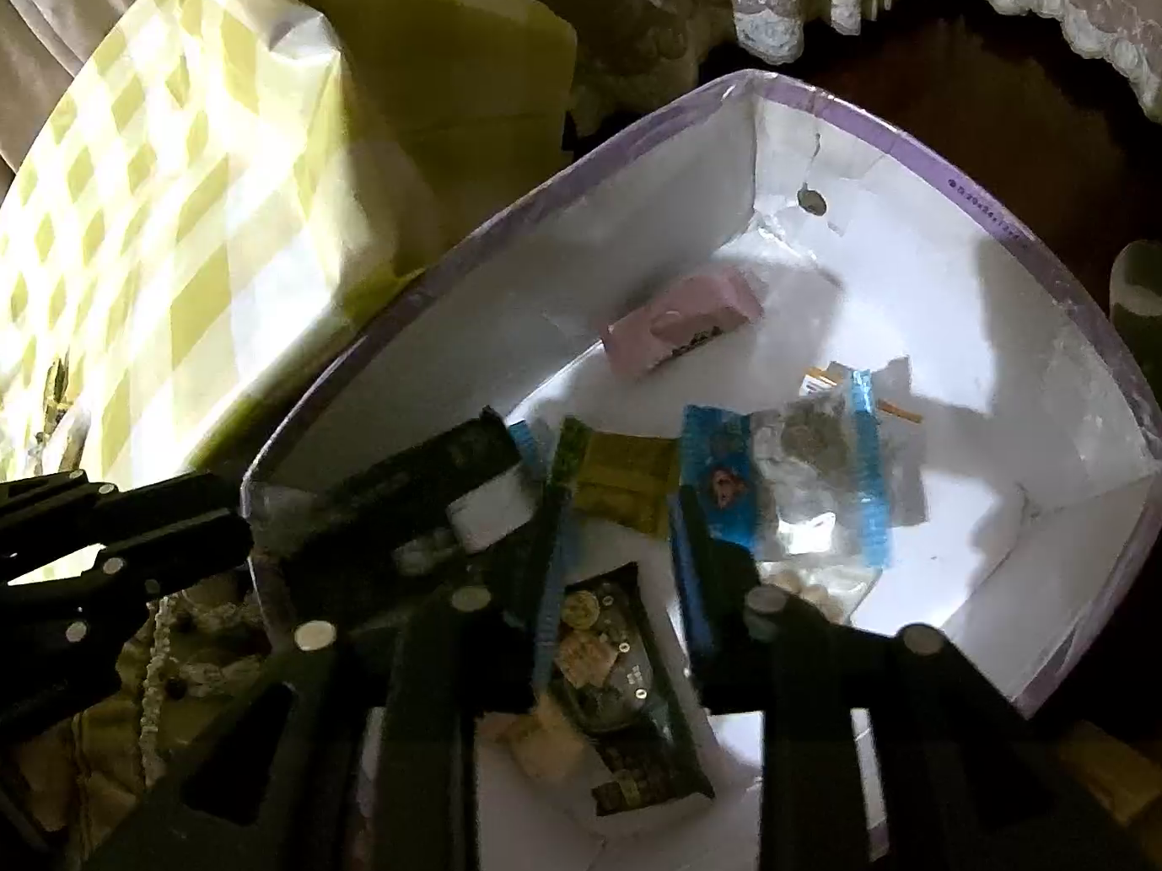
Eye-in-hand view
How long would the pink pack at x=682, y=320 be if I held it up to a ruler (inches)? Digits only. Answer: 3.6
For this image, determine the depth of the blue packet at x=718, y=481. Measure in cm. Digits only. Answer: 23.2
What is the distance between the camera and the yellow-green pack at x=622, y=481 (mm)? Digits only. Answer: 244
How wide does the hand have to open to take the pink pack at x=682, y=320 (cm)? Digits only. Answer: 3.6
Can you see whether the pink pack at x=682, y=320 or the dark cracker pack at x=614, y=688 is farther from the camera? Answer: pink pack
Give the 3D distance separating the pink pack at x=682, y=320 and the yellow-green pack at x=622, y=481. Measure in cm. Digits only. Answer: 9.0
